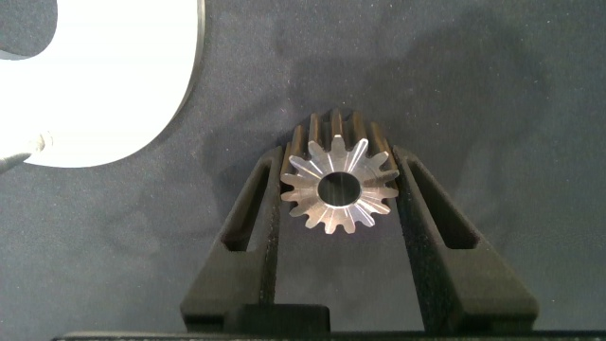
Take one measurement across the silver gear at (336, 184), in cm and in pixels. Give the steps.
Physical span ≈ 3.4 cm
Opposite edges: (288, 184), (384, 184)
Span in pixels = 384 − 288 = 96 px
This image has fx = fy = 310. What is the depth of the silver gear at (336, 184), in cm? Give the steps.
Distance = focal length × physical span ÷ span in pixels = 310 × 3.4 ÷ 96 = 11.0 cm
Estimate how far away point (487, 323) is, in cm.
6.3
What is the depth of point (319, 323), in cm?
5.8
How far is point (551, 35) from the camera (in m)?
0.101
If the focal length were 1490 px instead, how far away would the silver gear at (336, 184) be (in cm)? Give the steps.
Distance = focal length × physical span ÷ span in pixels = 1490 × 3.4 ÷ 96 = 52.8 cm
